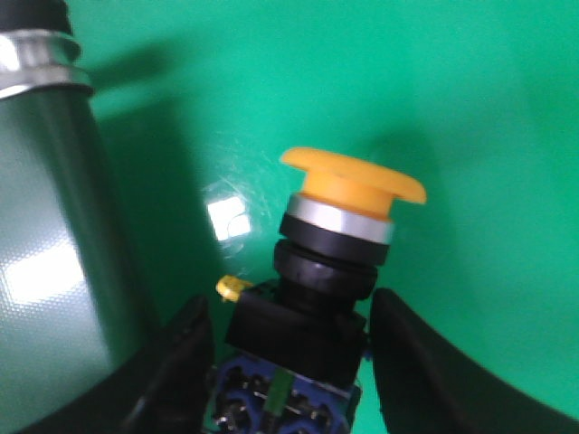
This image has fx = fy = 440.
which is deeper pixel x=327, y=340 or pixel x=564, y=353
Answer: pixel x=564, y=353
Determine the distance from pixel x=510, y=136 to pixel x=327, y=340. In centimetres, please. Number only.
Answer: 13.7
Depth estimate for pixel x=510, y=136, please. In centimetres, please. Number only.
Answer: 19.2
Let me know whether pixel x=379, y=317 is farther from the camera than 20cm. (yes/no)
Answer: no
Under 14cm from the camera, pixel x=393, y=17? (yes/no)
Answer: no
